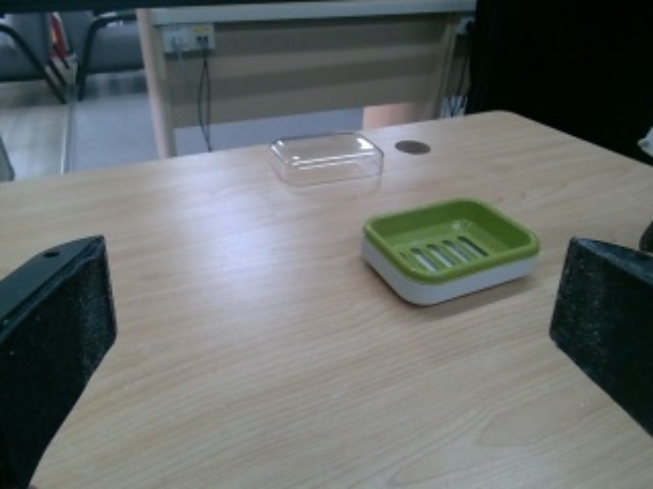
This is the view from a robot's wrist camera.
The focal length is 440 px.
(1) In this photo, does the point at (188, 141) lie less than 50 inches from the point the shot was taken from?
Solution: No.
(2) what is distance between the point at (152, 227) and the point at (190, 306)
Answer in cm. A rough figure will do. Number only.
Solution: 13
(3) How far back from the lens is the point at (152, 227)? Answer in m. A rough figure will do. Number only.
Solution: 0.44
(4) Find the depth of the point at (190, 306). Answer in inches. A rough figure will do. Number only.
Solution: 14
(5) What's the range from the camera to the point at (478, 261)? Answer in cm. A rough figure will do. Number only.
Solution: 35
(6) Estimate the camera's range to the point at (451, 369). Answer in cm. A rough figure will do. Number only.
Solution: 31
